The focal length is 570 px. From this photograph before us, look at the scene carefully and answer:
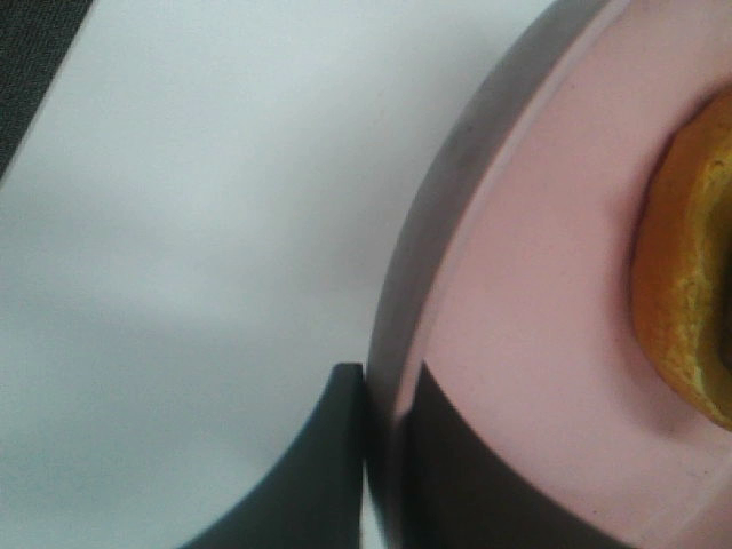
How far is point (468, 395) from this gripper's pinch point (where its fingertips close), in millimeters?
25

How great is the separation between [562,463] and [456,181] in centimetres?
9.8

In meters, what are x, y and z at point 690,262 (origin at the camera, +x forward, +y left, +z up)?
(0.139, -0.078, -0.002)

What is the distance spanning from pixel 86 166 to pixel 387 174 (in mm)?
96

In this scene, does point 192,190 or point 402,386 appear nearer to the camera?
point 402,386

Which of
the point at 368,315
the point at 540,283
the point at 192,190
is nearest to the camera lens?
the point at 540,283

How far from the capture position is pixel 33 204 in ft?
0.526

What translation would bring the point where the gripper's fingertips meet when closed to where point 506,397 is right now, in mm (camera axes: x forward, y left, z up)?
(22, -29, 4)

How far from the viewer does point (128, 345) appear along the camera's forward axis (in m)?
0.184

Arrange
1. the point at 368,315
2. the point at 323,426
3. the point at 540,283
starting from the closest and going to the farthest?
the point at 323,426
the point at 540,283
the point at 368,315

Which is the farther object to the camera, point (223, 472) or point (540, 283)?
point (223, 472)

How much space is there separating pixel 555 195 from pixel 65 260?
0.448ft

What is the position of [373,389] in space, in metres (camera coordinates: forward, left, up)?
(0.099, -0.001, -0.023)

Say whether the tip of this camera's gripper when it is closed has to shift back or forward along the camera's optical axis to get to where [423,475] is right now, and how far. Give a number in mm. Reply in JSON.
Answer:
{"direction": "back", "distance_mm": 41}

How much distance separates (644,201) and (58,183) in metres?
0.158

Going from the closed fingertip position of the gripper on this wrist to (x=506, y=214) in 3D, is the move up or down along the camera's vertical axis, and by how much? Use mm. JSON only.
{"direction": "up", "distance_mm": 48}

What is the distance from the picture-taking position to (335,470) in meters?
0.076

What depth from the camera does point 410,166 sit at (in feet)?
0.681

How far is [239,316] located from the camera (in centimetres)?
19.8

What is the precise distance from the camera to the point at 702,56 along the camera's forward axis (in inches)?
5.18

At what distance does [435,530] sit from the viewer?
64mm

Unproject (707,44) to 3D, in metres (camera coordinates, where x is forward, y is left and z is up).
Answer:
(0.130, -0.077, 0.047)

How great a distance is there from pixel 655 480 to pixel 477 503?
12.8 centimetres

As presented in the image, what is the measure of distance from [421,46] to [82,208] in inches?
4.69

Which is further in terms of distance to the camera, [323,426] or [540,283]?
[540,283]

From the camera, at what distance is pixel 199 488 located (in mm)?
207

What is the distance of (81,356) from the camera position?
0.177 metres
